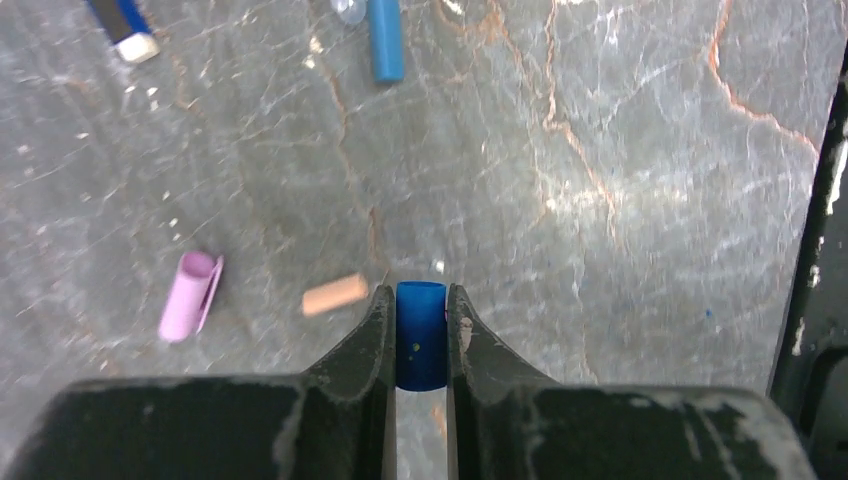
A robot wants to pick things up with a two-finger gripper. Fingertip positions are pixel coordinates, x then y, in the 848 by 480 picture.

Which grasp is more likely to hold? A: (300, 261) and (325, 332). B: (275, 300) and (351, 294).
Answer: A

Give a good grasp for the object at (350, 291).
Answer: [[322, 261], [351, 320]]

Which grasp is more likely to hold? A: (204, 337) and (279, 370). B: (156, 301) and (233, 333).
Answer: B

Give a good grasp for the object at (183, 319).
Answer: [[163, 280], [241, 305]]

